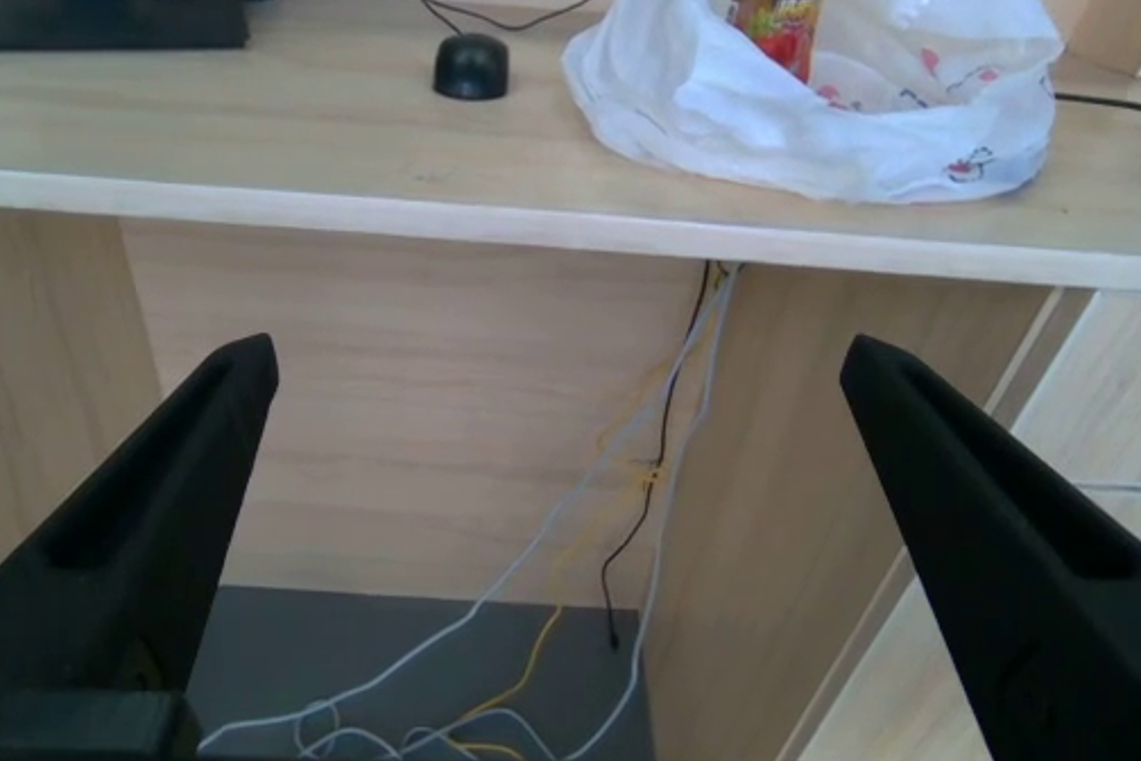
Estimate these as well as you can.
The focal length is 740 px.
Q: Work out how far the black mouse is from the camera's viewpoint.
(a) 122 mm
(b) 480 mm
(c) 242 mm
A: b
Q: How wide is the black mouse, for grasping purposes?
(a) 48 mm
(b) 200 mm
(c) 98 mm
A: a
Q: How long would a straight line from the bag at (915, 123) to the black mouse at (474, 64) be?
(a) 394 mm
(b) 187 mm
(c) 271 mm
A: c
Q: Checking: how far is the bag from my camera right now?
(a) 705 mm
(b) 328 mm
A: b
